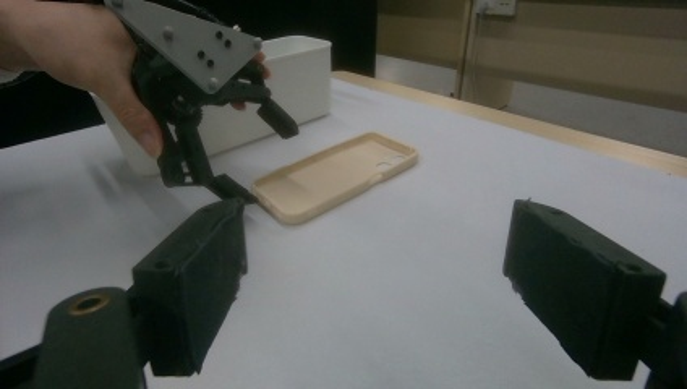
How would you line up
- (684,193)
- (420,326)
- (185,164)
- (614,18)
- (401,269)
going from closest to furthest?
(420,326) → (401,269) → (185,164) → (684,193) → (614,18)

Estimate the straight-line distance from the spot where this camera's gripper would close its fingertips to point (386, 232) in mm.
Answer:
181

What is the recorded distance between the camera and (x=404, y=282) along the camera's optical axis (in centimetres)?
24.5

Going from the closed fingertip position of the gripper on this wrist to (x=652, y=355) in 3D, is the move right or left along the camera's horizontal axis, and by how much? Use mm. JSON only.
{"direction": "right", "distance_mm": 48}

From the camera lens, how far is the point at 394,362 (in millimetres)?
198

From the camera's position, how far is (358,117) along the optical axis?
49.1 centimetres

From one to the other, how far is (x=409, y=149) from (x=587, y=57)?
4.664 feet

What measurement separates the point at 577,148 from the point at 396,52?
1.724 meters

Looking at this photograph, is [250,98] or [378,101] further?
[378,101]

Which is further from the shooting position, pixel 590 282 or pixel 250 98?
pixel 250 98

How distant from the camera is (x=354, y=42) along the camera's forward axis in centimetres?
140.2

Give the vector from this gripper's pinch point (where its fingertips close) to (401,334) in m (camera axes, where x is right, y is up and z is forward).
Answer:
(0.026, -0.078, 0.099)

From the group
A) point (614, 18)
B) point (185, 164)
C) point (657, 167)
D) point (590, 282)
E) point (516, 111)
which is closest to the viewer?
point (590, 282)

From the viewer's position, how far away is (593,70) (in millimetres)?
1385

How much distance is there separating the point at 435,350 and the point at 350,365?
0.161 ft

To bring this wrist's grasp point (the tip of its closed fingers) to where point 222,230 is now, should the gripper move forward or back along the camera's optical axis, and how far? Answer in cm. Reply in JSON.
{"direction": "back", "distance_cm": 3.0}

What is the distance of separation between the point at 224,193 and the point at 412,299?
0.553ft

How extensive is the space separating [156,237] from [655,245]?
0.393 meters

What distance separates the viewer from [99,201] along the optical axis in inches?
13.75

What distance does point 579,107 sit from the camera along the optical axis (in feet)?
6.746

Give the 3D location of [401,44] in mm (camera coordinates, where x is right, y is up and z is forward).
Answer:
(316, 812, 1904)

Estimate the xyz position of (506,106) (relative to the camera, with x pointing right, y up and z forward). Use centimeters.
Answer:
(100.0, 54.0, 214.5)

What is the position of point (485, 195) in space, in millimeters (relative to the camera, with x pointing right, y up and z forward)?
(131, -1, 324)

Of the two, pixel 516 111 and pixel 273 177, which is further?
pixel 516 111

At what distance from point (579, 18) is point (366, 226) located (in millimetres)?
1545

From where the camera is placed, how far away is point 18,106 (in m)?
0.749

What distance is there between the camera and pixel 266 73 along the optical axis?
32.4 cm
